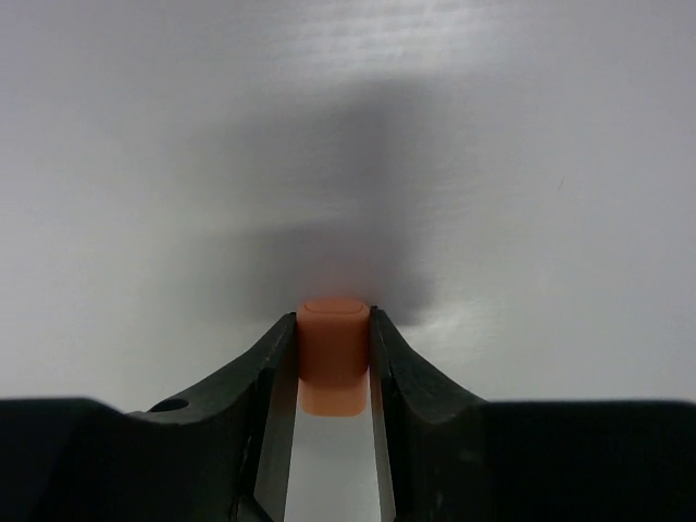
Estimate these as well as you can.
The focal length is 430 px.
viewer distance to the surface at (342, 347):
5 inches
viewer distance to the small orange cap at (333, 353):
5 inches
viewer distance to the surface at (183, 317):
6 inches
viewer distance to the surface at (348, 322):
5 inches
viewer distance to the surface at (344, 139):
5 inches
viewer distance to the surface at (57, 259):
6 inches
